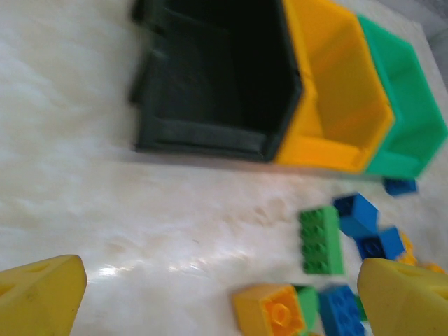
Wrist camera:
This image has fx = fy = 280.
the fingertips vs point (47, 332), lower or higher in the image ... higher
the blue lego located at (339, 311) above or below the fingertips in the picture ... below
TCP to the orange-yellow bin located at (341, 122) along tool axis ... 0.238 meters
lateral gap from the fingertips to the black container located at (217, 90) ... left 0.004 meters
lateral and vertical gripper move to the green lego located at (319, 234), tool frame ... right 0.093 meters, down 0.096 meters
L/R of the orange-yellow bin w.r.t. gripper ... right
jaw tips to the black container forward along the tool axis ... 0.210 meters
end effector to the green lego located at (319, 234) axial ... 0.138 meters
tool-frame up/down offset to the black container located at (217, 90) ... up 0.023 meters
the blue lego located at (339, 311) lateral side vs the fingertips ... right
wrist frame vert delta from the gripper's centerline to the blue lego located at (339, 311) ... down 0.153 meters
